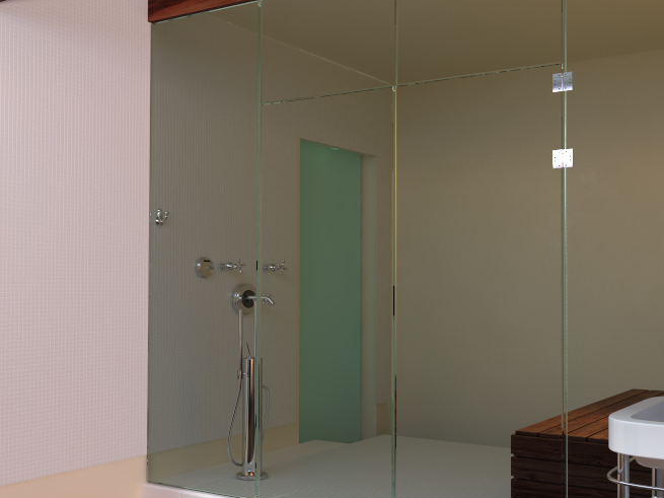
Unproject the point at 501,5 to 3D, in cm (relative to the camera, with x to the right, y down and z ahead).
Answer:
(64, -92, 343)

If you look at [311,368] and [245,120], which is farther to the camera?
[245,120]

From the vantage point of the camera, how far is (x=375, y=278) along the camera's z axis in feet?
12.0

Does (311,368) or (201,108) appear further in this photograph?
(201,108)

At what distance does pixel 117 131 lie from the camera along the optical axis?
419 cm

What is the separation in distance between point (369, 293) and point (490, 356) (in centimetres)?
57

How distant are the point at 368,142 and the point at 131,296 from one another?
1.39 metres

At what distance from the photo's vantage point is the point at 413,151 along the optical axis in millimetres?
3586

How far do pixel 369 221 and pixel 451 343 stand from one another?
0.60 meters

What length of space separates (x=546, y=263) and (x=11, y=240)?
7.01 feet

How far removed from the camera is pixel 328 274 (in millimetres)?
3769

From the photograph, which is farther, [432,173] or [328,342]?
[328,342]

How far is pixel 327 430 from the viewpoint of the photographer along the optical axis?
3.76 metres

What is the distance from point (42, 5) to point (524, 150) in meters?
2.14

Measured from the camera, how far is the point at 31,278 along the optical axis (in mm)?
3750

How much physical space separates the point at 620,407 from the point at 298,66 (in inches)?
76.2

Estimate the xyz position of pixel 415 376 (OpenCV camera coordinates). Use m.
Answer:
(0.33, 0.50, 3.54)

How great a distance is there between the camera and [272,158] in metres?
3.96

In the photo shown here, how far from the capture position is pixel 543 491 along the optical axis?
326 centimetres

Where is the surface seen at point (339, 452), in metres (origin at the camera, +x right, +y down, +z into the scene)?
(0.03, 0.85, 3.73)

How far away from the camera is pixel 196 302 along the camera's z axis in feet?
13.7

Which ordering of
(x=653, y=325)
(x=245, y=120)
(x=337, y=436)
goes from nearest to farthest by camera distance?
(x=653, y=325) → (x=337, y=436) → (x=245, y=120)

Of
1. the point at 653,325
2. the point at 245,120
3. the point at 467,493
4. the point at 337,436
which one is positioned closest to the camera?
the point at 653,325
